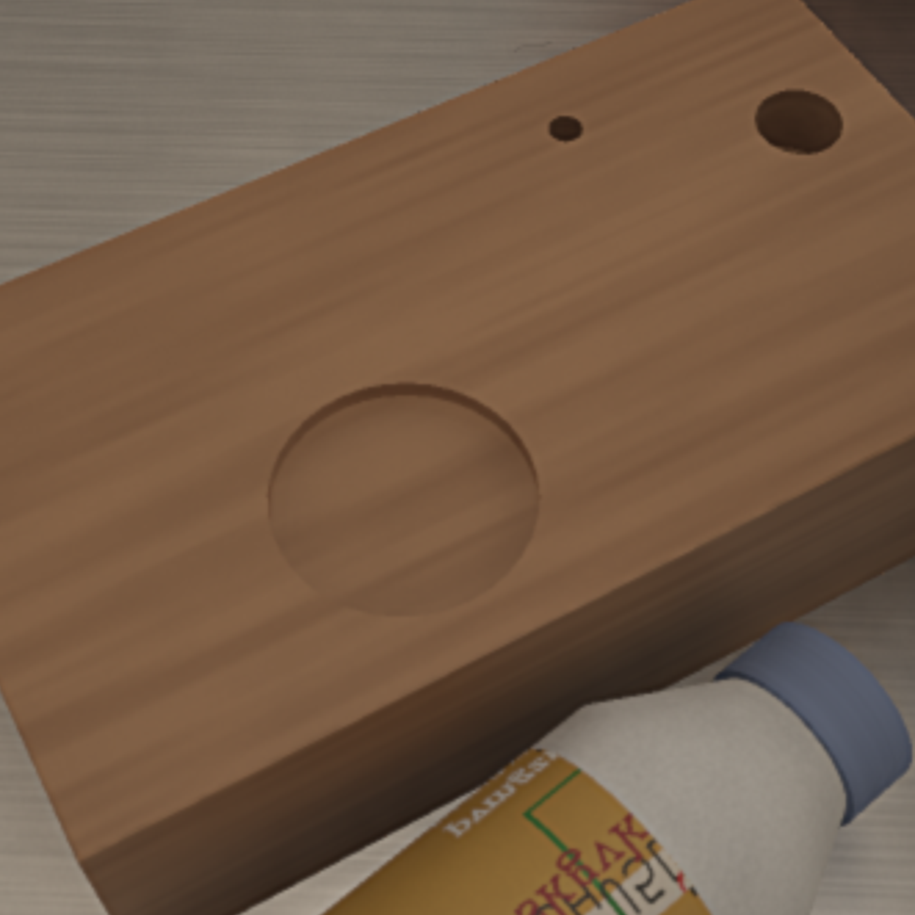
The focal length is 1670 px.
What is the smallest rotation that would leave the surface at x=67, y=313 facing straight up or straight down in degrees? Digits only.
0

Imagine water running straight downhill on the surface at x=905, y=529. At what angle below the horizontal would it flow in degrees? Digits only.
90

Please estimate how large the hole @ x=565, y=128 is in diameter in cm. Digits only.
0.6

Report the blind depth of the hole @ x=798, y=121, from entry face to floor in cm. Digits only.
1.5

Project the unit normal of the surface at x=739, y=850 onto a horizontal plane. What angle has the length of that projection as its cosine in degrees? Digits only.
63

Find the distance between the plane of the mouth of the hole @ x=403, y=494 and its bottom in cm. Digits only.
0.3

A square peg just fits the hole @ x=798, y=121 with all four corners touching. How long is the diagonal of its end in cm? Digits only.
1.5

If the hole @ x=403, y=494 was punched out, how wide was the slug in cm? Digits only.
4.1

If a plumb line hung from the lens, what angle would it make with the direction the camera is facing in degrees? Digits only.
32

